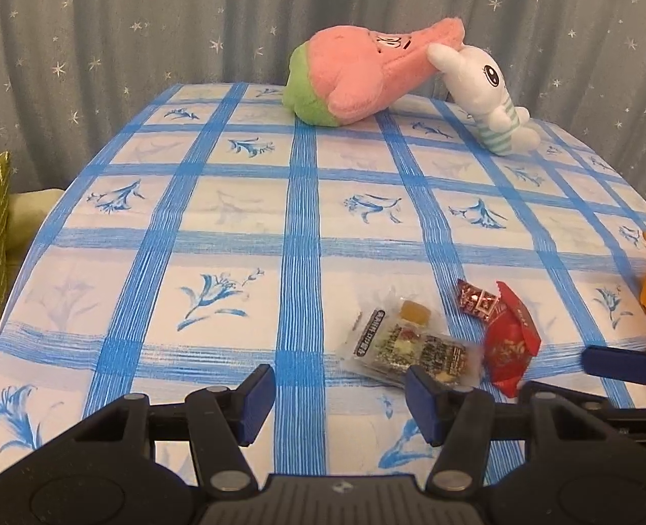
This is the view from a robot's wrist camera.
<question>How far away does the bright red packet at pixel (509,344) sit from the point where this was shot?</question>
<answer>18.9 centimeters</answer>
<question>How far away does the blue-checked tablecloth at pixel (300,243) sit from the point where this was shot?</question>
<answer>30.1 centimeters</answer>
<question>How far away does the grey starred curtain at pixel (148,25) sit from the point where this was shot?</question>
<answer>55.1 centimeters</answer>
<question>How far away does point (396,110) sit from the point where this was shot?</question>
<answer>56.1 centimeters</answer>
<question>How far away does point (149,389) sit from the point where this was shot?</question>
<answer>19.8 centimeters</answer>
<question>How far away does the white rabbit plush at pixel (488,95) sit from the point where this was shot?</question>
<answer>40.3 centimeters</answer>
